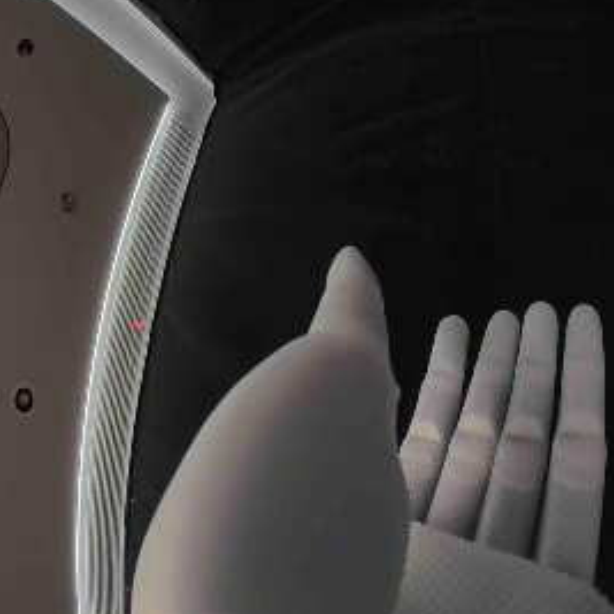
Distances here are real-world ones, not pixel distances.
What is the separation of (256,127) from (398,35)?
60.4 cm

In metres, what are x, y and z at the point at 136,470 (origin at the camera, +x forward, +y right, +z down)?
(1.147, -0.736, 0.518)

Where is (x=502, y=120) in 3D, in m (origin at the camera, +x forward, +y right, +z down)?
(0.582, 0.422, -0.356)

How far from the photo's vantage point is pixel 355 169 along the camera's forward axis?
2.685 ft

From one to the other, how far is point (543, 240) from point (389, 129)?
0.46m

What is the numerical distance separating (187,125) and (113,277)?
67.6 cm

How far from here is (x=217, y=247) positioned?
3.739 feet

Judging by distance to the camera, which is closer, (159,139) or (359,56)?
(359,56)

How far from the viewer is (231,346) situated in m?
0.94

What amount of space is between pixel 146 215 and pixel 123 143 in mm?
271

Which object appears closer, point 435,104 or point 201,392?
point 435,104

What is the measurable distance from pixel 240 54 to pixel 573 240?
1509mm

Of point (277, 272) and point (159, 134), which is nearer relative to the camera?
point (277, 272)

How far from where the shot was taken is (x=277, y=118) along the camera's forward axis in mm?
1129

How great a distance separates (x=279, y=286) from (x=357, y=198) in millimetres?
284

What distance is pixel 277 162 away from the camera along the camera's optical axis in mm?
1048

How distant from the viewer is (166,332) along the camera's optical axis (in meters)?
1.22

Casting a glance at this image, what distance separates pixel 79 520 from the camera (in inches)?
39.65

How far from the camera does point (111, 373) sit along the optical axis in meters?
1.17

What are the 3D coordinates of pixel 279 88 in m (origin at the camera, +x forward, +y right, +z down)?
(1.181, -0.126, -0.709)

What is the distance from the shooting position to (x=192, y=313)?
1131 millimetres
